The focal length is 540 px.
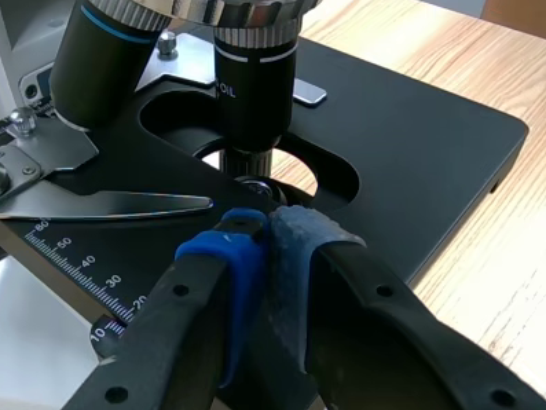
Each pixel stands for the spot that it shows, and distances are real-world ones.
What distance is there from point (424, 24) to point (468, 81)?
12.0cm

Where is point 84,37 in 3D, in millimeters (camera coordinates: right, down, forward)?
(-46, -40, 129)

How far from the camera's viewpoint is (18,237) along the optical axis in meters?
0.142

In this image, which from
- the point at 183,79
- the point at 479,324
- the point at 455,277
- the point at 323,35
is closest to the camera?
the point at 183,79

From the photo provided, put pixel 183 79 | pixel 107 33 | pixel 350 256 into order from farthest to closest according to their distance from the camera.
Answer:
1. pixel 183 79
2. pixel 107 33
3. pixel 350 256

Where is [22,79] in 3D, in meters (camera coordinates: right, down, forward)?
(-0.093, -0.047, 0.196)

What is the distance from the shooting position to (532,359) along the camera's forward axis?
33.3 cm

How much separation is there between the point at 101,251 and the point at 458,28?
1.948 feet

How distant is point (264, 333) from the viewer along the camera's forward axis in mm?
127

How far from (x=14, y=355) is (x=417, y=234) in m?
0.211

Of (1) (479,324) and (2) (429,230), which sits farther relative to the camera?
(1) (479,324)

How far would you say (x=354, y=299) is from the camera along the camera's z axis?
9.3 cm

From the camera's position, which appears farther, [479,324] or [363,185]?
[479,324]

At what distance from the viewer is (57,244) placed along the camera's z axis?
139 millimetres

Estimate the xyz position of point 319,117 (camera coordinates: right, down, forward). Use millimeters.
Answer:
(15, -29, 184)

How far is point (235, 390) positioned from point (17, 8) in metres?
0.156

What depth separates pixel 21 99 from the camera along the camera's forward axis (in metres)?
0.198

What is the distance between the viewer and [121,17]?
0.122 meters

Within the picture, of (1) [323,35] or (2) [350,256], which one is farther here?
(1) [323,35]

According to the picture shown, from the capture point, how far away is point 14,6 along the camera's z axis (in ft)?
0.614

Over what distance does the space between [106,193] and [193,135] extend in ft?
0.162

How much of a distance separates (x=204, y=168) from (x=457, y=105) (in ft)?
0.296

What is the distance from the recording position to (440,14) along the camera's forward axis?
0.656m
